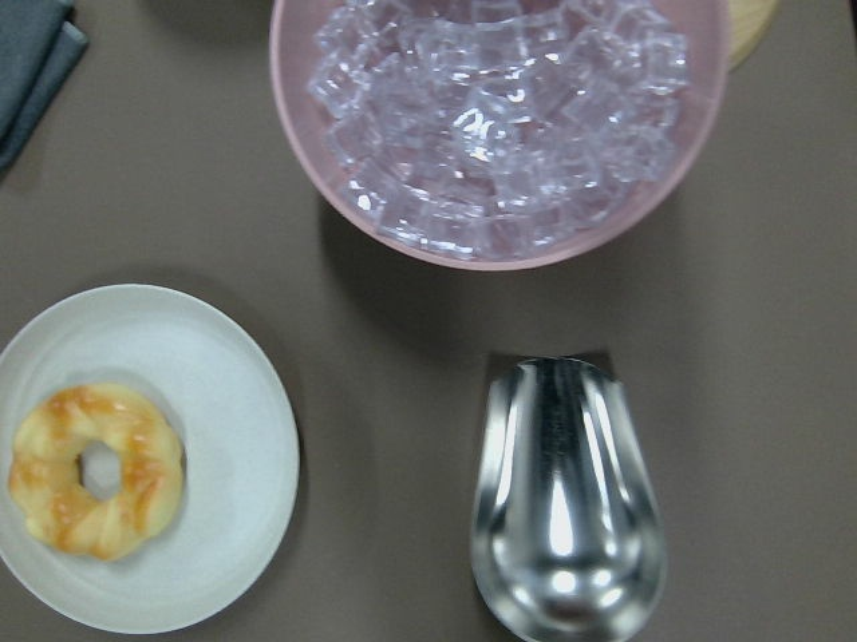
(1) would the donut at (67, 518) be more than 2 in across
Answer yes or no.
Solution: Yes.
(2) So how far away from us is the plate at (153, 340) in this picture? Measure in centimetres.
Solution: 37.4 cm.
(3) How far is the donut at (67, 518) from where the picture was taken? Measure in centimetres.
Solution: 35.6 cm.
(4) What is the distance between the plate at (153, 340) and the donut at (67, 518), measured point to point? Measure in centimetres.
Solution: 11.2 cm.
